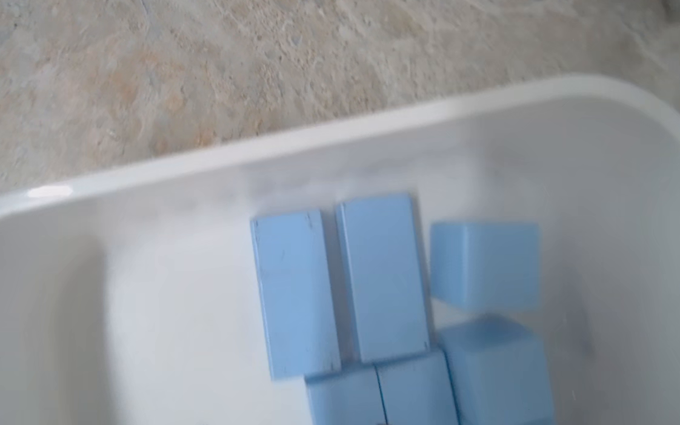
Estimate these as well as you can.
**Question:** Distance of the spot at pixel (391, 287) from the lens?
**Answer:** 15.8 centimeters.

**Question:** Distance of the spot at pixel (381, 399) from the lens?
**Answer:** 16.0 centimeters.

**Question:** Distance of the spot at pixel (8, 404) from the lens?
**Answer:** 13.9 centimeters.

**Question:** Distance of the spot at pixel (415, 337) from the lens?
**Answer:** 16.0 centimeters.

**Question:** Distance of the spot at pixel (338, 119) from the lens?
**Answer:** 18.4 centimeters.

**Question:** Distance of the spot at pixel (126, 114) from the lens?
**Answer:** 16.5 centimeters.

